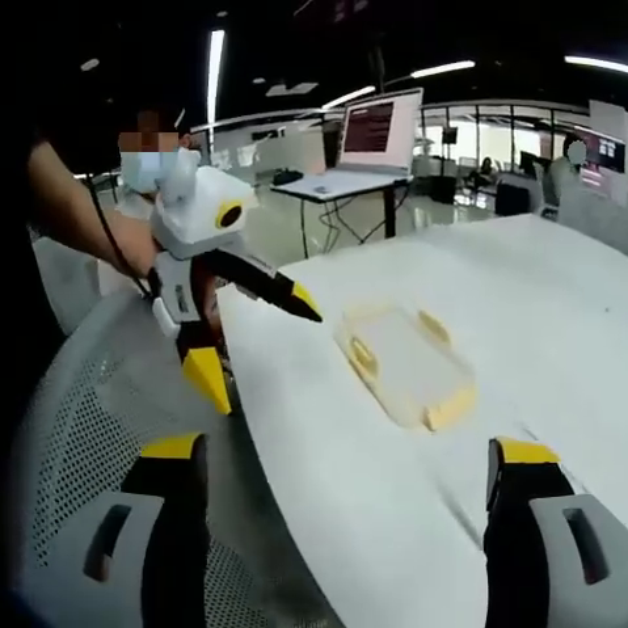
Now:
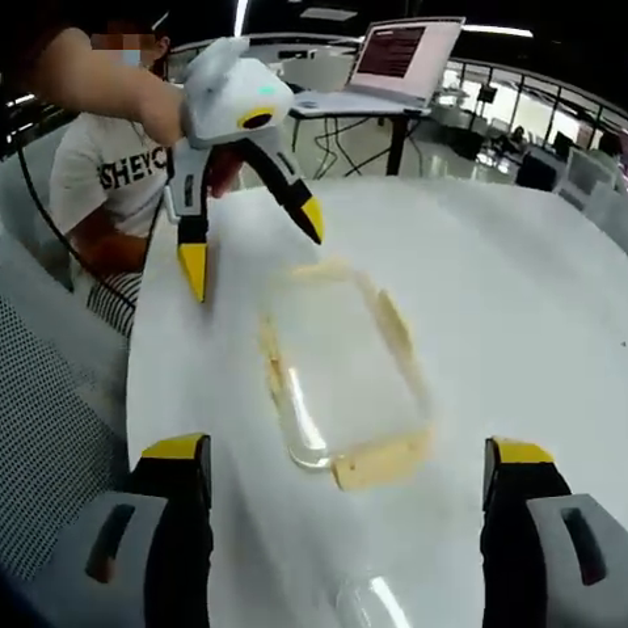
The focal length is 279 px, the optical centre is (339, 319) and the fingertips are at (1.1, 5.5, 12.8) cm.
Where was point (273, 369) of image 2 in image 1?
[366, 369]
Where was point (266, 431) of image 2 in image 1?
[372, 413]
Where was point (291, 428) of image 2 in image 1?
[387, 403]
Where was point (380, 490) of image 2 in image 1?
[454, 428]
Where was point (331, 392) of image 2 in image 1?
[406, 377]
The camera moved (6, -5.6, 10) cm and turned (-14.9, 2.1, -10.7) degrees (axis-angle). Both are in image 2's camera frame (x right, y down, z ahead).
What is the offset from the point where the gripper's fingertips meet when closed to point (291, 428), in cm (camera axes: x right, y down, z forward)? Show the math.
Same point in image 1: (387, 403)
Lens distortion: small
Without the rotation = (387, 403) rotated by (14.9, -2.1, 10.7) degrees = (366, 334)
Shift in y = 334 − 428 = -94 px
Pixels from centre = 334 − 319 = 15 px
Depth = (focal length × move down − pixels from centre × move ahead) / shift = (279 × (-5.6) − 15 × 10) / (-94) = (-1562.4 − 150) / (-94) = -1712.4 / (-94) = 18.2 cm
Right of the camera ≈ -3.4 cm
Down from the camera ≈ 7.6 cm
From the fingertips = (right, down, depth) − fingertips = (-3.4, 7.6, 18.2) − (1.1, 5.5, 12.8) = (-4.5, 2.1, 5.4) cm
If I closed now, would that point be between the fingertips? no
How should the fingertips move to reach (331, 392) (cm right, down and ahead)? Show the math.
Same point in image 1: (406, 377)
Lens distortion: small
Without the rotation = (406, 377) rotated by (14.9, -2.1, 10.7) degrees = (389, 314)
Shift in y = 314 − 392 = -78 px
Pixels from centre = 314 − 319 = -5 px
Depth = (focal length × move down − pixels from centre × move ahead) / shift = (279 × (-5.6) − (-5) × 10) / (-78) = (-1562.4 − (-50)) / (-78) = -1512.4 / (-78) = 19.4 cm
Right of the camera = (x − centre x) × depth / focal length = (331 − 339) × 19.4 / 279 = -0.6 cm
Down from the camera = (y − centre y) × depth / focal length = (392 − 319) × 19.4 / 279 = 5.1 cm
From the fingertips = (right, down, depth) − fingertips = (-0.6, 5.1, 19.4) − (1.1, 5.5, 12.8) = (-1.7, -0.4, 6.6) cm
If I closed now, would that point be between the fingertips? no
